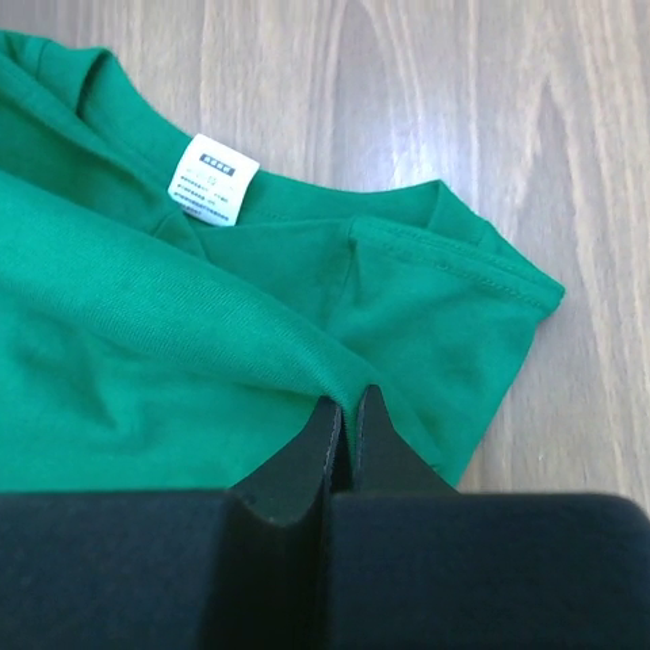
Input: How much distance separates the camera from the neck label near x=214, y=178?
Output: 20.4 cm
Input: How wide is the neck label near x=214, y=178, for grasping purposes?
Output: 2.9 cm
